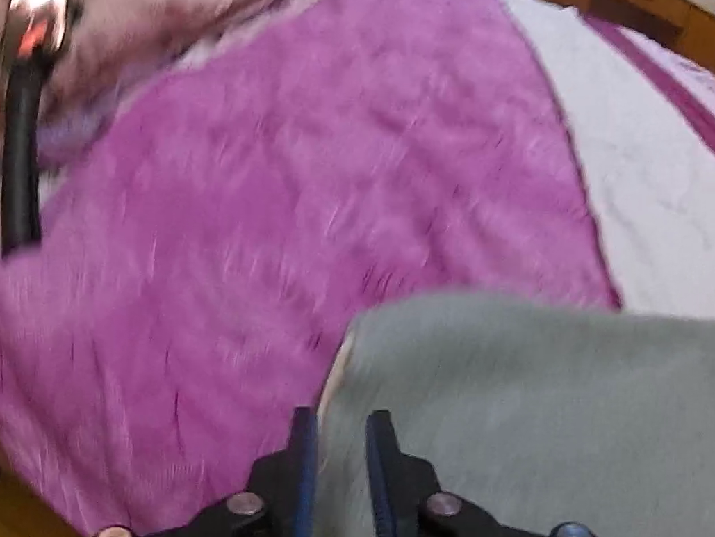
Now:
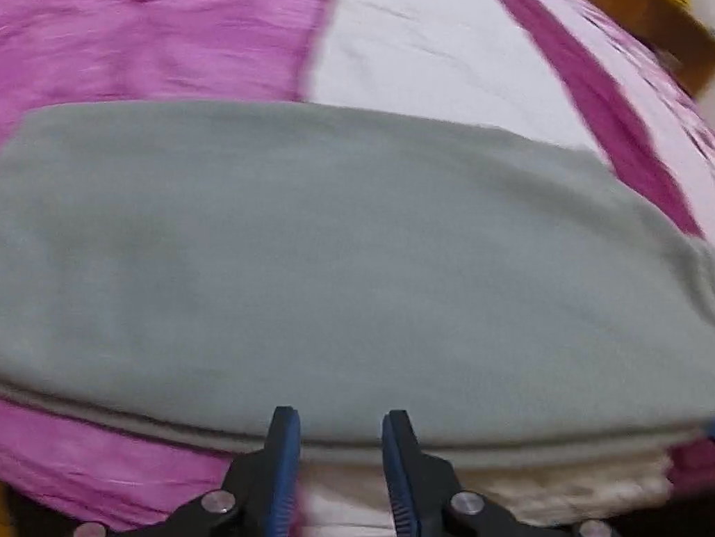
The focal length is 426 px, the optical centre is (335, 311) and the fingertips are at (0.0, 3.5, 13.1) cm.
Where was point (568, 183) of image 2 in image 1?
out of view
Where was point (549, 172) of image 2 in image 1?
out of view
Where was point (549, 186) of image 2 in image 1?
out of view
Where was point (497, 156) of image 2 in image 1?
out of view
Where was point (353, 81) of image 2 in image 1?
[638, 261]
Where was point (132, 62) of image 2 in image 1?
[445, 229]
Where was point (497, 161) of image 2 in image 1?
out of view
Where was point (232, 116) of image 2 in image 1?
[592, 334]
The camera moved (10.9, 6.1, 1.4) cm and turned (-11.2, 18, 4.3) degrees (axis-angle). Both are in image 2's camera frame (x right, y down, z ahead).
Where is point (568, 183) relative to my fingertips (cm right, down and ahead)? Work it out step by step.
In image 1: out of view, so can't triangulate
Depth by eye ≈ 25.1 cm
Right of the camera ≈ 15.9 cm
Down from the camera ≈ -8.8 cm
From the fingertips = (right, down, depth) - fingertips = (15.9, -8.8, 25.1) - (0.0, 3.5, 13.1) = (15.9, -12.3, 12.0) cm
Is that point where the fingertips would close? no
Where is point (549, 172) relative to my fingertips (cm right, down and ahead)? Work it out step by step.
In image 1: out of view, so can't triangulate
Depth by eye ≈ 24.9 cm
Right of the camera ≈ 14.4 cm
Down from the camera ≈ -9.3 cm
From the fingertips = (right, down, depth) - fingertips = (14.4, -9.3, 24.9) - (0.0, 3.5, 13.1) = (14.4, -12.8, 11.8) cm
Is that point where the fingertips would close? no
